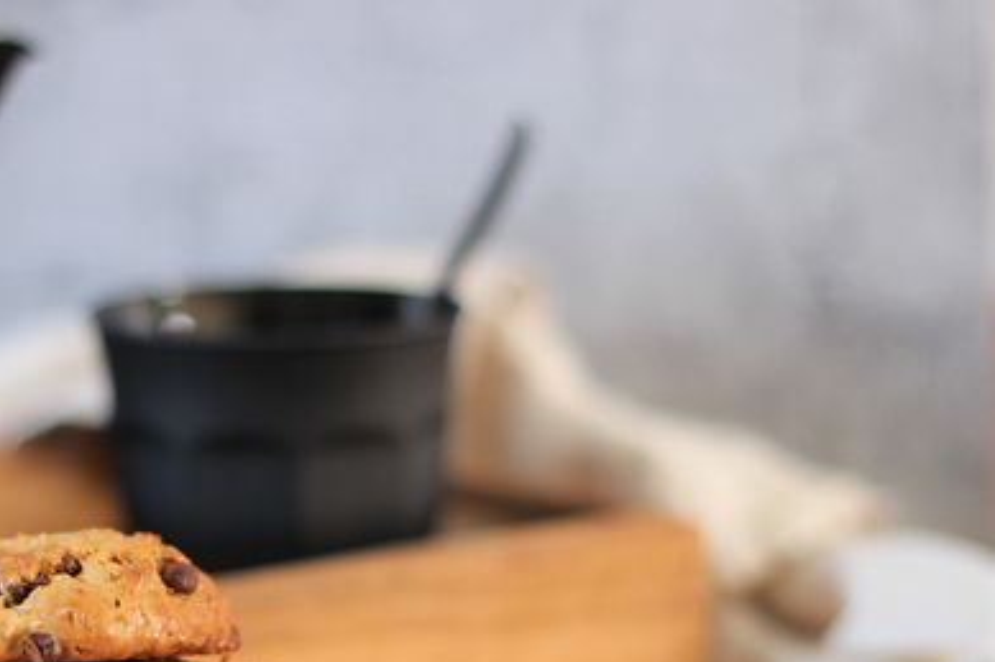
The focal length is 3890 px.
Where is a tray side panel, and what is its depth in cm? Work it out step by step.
Position in the image: (484, 640)
Opposite edges: (244, 660), (704, 614)
Apparent size = √((704 - 244)² + (660 - 614)²) = 462 px
Physical size ≈ 10.7 cm
Depth = focal length · physical size / apparent size = 3890 · 10.7 / 462 = 90.1 cm
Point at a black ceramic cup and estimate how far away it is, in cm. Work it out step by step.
Position in the image: (280, 417)
Opposite edges: (113, 420), (446, 415)
Apparent size = √((446 - 113)² + (420 - 415)²) = 333 px
Physical size ≈ 7.7 cm
Depth = focal length · physical size / apparent size = 3890 · 7.7 / 333 = 89.9 cm
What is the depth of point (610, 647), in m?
0.922
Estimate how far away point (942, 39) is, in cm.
111.2
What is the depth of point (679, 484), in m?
0.973
